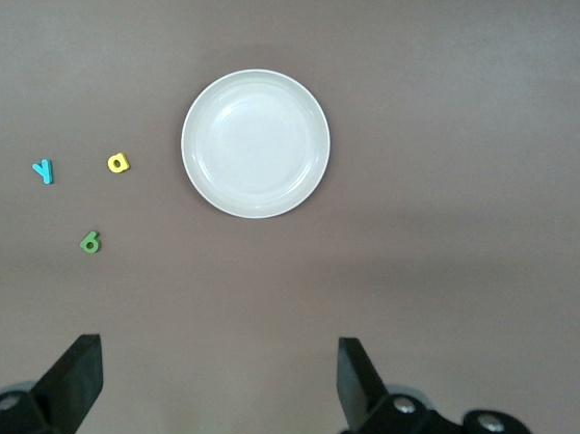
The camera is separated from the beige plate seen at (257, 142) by 557 mm.
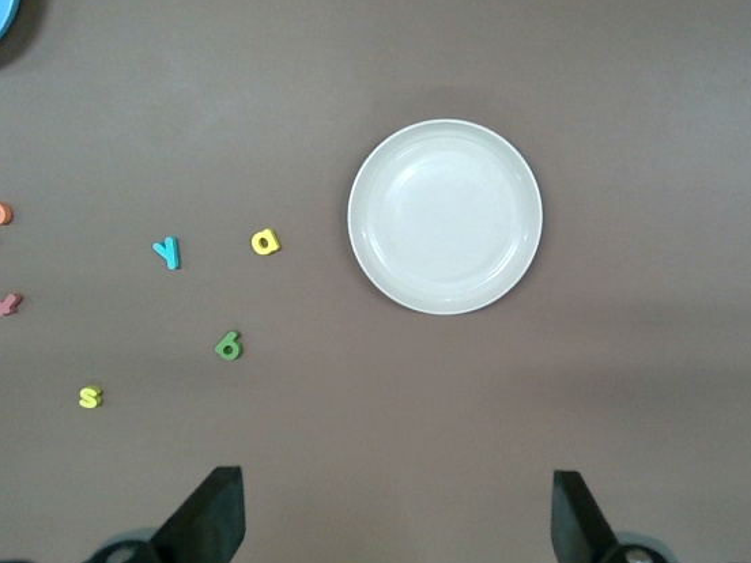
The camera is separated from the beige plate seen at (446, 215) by 557 mm.
